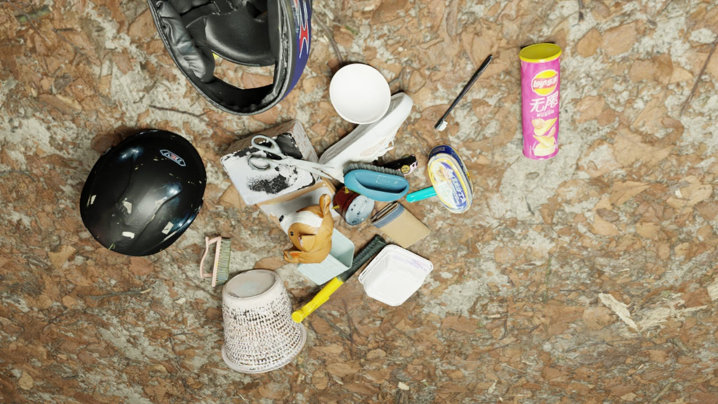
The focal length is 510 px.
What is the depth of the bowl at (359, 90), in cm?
98.9
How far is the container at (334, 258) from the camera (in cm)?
124.5
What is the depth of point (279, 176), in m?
1.07
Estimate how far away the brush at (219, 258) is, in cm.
129.7
